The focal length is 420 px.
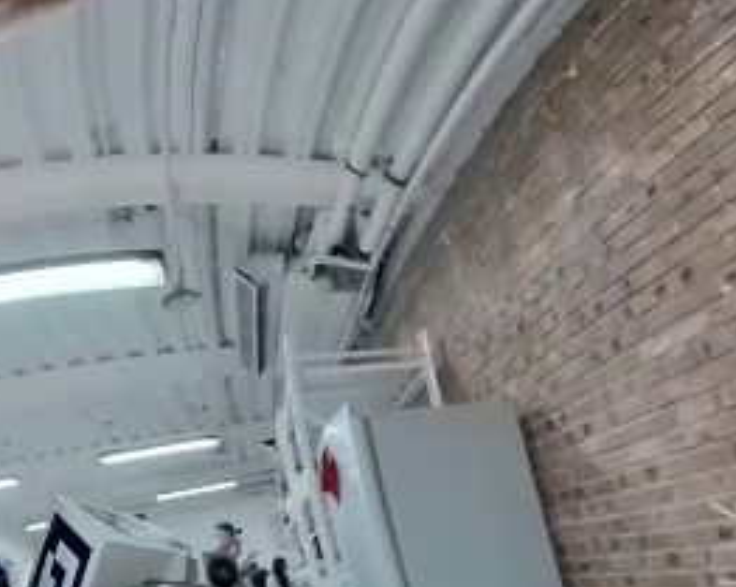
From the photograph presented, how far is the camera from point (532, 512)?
1110mm

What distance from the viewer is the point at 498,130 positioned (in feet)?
5.456

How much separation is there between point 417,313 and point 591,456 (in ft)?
4.553

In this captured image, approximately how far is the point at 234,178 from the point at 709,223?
6.184 feet

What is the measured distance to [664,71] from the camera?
3.045ft

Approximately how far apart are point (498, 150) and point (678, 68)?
0.792 metres

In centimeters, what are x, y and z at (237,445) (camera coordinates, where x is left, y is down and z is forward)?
(133.8, 137.3, 426.5)

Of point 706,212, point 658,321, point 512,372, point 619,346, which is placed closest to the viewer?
point 706,212

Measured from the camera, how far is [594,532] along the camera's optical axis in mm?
970

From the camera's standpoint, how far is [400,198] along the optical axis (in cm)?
198.8

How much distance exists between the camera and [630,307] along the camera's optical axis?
0.946 meters

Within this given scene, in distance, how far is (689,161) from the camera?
82.5 centimetres

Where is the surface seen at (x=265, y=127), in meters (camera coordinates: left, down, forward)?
(0.483, -0.748, 2.150)

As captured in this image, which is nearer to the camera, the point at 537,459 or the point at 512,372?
the point at 537,459

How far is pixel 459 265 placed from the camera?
1.872 metres

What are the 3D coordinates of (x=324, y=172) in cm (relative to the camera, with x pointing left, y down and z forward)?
(20.9, -54.8, 216.2)

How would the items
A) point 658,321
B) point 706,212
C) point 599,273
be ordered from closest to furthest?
point 706,212 < point 658,321 < point 599,273

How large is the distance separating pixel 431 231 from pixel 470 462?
128.6 centimetres

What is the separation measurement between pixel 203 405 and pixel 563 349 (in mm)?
3924

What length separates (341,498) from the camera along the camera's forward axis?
1.225 meters

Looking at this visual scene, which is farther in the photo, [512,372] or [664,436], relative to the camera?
[512,372]

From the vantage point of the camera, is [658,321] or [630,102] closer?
[658,321]

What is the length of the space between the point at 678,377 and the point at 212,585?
38.02 inches
